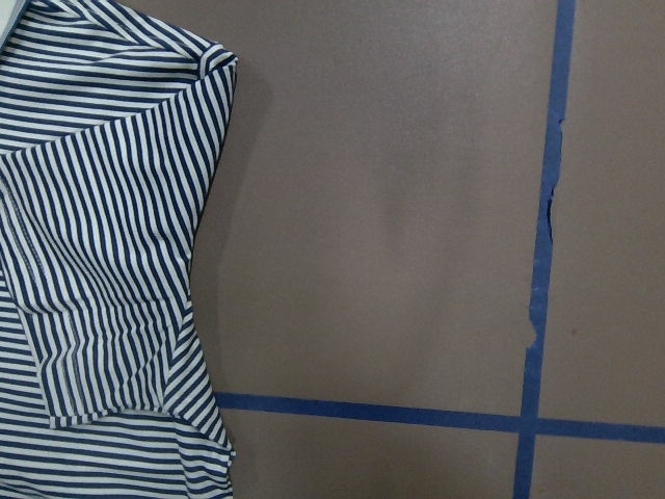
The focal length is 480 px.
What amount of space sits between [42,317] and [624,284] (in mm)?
340

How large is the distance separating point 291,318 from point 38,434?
0.545 feet

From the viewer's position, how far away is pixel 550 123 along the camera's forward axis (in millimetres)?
272

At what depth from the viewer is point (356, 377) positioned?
28.2cm

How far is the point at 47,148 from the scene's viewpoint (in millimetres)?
282

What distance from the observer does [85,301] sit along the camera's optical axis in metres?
0.289

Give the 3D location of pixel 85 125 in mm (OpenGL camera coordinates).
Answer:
(-148, 73, -285)

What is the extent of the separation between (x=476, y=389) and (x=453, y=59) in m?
0.190

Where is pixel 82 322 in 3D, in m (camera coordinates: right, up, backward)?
(-0.151, -0.045, -0.288)

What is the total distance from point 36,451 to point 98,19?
258mm

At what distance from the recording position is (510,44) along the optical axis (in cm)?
27.3

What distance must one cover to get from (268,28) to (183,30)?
49mm

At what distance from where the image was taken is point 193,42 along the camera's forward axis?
273mm

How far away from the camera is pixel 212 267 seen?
28.6 centimetres

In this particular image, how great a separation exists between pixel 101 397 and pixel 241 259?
11.5 centimetres

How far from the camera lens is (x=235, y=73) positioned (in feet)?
0.907

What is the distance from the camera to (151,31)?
280mm

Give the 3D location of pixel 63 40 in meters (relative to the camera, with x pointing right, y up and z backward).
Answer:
(-0.159, 0.122, -0.282)
